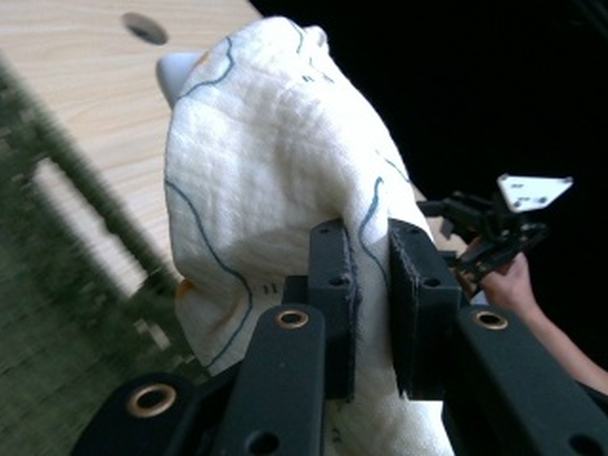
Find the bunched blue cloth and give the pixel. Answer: I can't see the bunched blue cloth here.
Now find how far pixel (485, 371) is from pixel (177, 382). Answer in cm. Answer: around 4.5 centimetres
What's the depth to the cloth at (278, 162)? Answer in cm. Answer: around 11.8 centimetres
Using depth, how far is pixel (173, 320) from pixel (10, 52)? Answer in cm. Answer: around 30.0 centimetres
